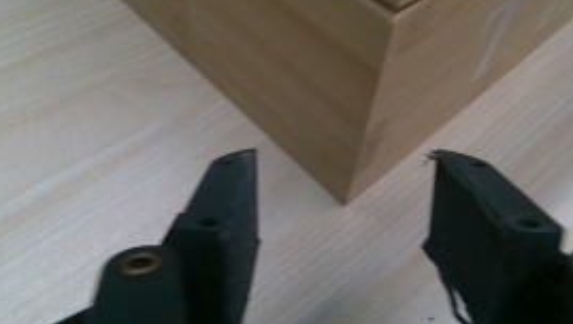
> Which is the more faraway one, pixel (316, 158) or pixel (371, 92)?
[A] pixel (316, 158)
[B] pixel (371, 92)
A
> What is the distance between pixel (316, 158) and pixel (371, 92), measured point to point?
[A] 2.6in
[B] 1.7in
[C] 1.1in
[D] 4.2in
B
> Let me know the depth of pixel (569, 190).
[A] 6.3in
[B] 12.0in
A
> Give the 3D distance separating pixel (388, 26) and pixel (297, 241).
[A] 5.6in
[B] 1.5in
[C] 2.9in
C
> What's the distance to pixel (84, 148) from the camera position?
[A] 4.5in
[B] 6.5in
B
> Depth of pixel (388, 26) from the viewer?
[A] 2.2in
[B] 3.9in
B
> Is pixel (354, 9) out past 10in from the camera?
[A] No
[B] Yes
A
> What depth would a depth sensor at the camera report for pixel (297, 241)?
[A] 2.8in
[B] 5.8in
B
